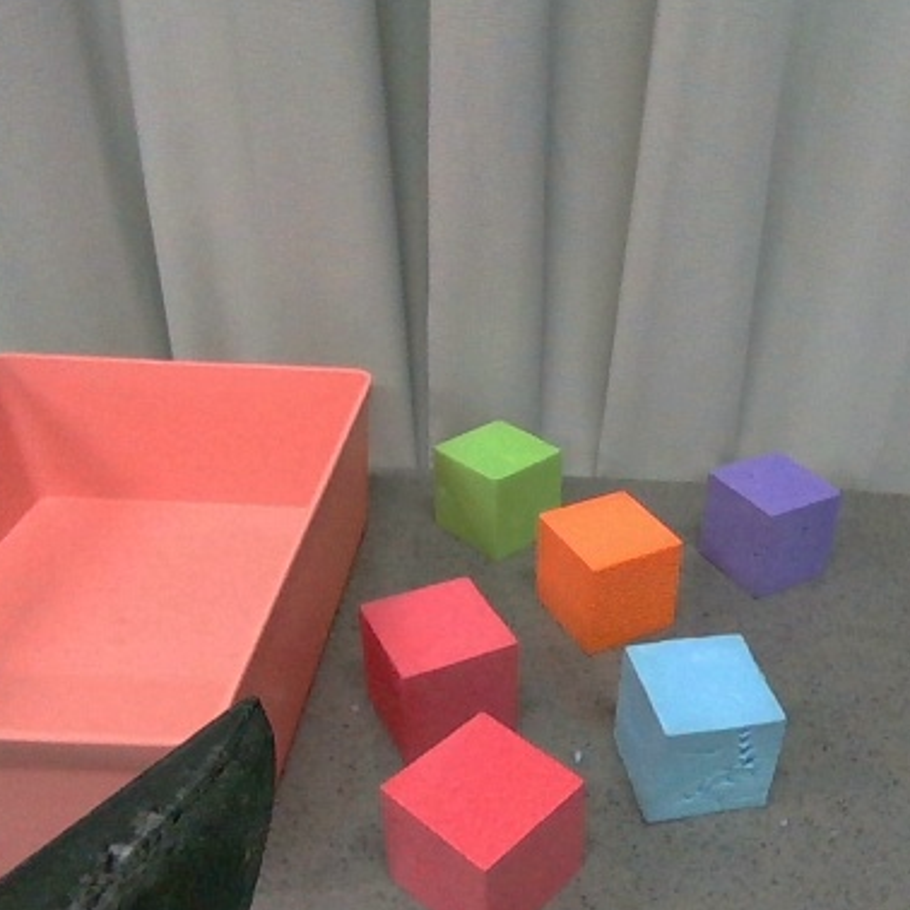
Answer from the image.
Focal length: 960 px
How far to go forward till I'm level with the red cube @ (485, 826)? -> 7.5 inches
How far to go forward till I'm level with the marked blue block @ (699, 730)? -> 9.8 inches
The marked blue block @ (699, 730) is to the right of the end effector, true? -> yes
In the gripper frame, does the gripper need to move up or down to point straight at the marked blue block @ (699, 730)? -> down
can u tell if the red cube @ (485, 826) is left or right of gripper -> left
